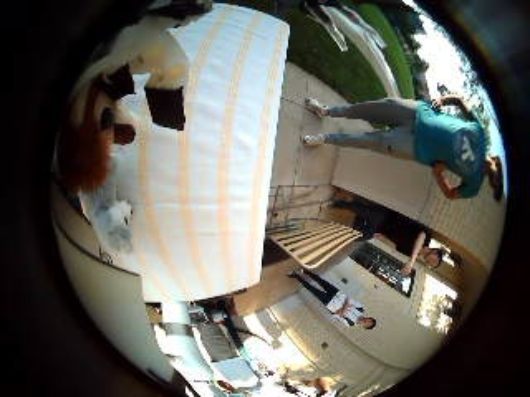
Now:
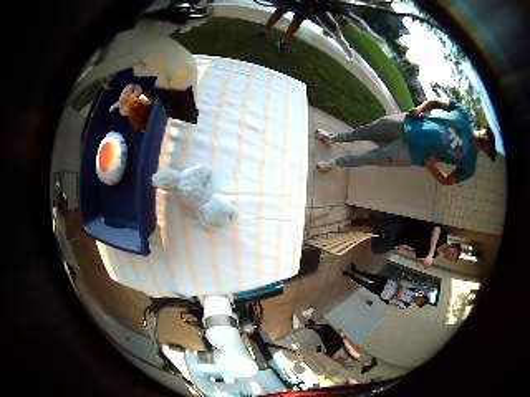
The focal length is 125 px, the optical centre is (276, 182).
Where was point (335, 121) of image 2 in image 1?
[331, 93]
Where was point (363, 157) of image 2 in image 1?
[358, 139]
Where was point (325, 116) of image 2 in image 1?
[320, 85]
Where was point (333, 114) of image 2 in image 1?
[329, 85]
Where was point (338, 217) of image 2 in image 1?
[321, 197]
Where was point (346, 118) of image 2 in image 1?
[343, 91]
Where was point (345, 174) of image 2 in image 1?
[333, 152]
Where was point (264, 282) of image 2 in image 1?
[216, 294]
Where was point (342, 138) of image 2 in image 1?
[336, 112]
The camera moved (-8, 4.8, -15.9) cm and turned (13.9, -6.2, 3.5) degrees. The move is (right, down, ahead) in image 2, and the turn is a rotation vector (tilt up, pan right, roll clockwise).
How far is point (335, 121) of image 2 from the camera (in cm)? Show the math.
Same point in image 1: (331, 93)
Lens distortion: too large to triangulate
Depth ≈ 149.8 cm
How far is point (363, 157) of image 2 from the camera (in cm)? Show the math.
Same point in image 1: (358, 139)
Lens distortion: too large to triangulate
Depth ≈ 94.6 cm
